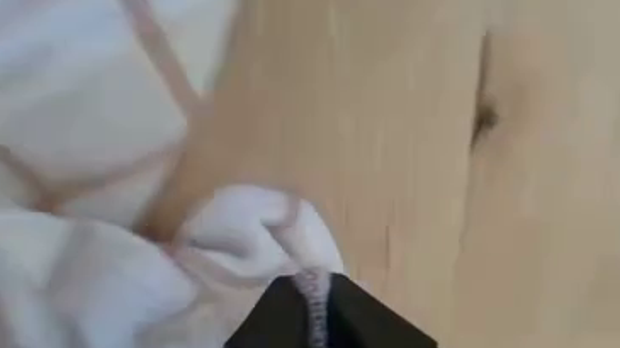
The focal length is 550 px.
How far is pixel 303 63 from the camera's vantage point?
17.4 centimetres

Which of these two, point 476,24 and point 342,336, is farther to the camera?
point 476,24

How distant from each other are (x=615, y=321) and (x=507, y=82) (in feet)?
0.387

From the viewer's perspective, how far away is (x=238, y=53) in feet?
0.560

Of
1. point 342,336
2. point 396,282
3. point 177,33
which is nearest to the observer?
point 342,336

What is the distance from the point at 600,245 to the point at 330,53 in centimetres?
12.5

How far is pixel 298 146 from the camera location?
0.186 m

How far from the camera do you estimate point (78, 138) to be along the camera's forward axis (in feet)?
0.575

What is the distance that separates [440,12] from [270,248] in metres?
0.089

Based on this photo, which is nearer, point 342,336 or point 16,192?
point 342,336

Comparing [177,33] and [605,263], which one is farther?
[605,263]

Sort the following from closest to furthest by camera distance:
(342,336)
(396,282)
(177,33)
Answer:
(342,336) → (177,33) → (396,282)

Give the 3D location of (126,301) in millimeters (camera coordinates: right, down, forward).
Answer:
(-61, 42, 175)

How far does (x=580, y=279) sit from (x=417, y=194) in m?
0.077

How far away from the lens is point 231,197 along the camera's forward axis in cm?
18.8

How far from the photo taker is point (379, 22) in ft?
0.559

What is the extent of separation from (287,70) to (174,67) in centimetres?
3.5

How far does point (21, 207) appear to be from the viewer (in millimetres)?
176

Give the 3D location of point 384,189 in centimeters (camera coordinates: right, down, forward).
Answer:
(2.5, 0.6, 19.6)

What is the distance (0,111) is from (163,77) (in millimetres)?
54

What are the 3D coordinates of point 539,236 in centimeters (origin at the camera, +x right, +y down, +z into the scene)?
(8.3, 2.3, 21.0)

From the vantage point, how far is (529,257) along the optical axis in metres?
0.214

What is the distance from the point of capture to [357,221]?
201 mm
